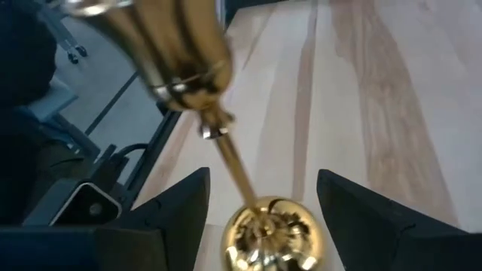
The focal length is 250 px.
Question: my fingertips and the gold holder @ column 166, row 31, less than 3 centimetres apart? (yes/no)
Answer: no

